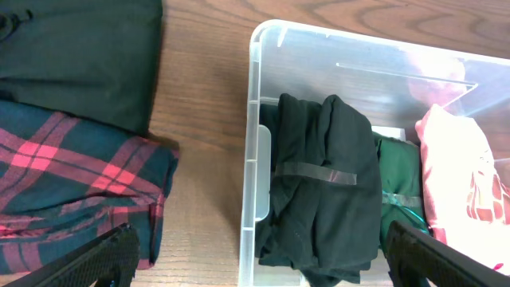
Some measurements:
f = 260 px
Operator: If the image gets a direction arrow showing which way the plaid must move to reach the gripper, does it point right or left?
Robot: Right.
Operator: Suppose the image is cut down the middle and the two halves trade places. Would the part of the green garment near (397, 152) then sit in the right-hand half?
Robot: No.
